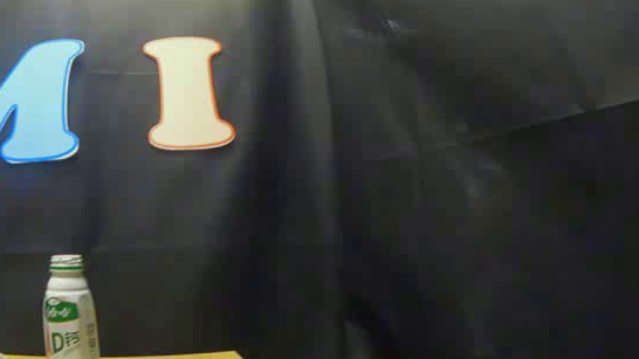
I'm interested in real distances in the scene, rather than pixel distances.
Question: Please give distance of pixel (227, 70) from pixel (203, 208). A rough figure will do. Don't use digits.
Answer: Thirty-five centimetres

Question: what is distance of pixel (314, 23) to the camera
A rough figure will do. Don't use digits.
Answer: Ninety-one centimetres

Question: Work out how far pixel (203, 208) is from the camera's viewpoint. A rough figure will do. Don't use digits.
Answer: Sixty-six centimetres

